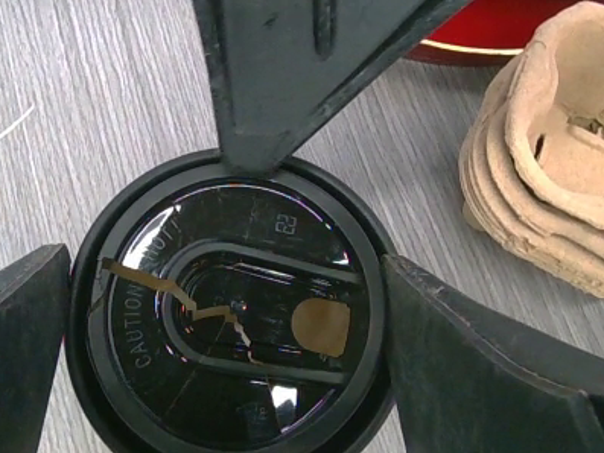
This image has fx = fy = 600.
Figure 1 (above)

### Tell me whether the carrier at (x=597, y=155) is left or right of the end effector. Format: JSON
{"answer": "right"}

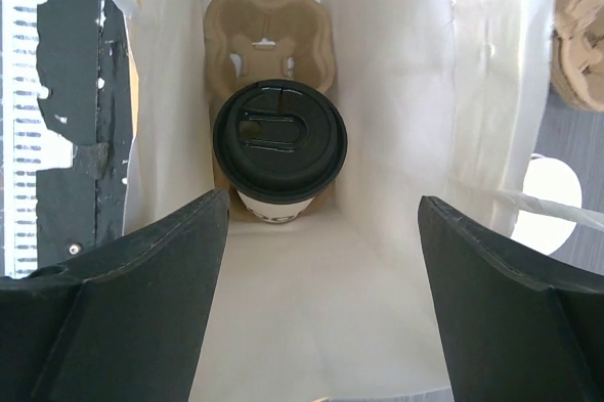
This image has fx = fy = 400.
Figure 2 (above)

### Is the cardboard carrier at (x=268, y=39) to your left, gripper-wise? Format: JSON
{"answer": true}

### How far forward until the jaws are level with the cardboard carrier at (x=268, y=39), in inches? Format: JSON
{"answer_in": 9.2}

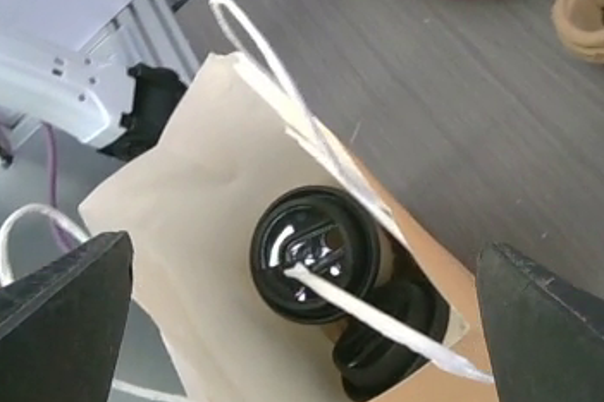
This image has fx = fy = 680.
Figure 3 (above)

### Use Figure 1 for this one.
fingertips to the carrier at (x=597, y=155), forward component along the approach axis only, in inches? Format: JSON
{"answer_in": 4.3}

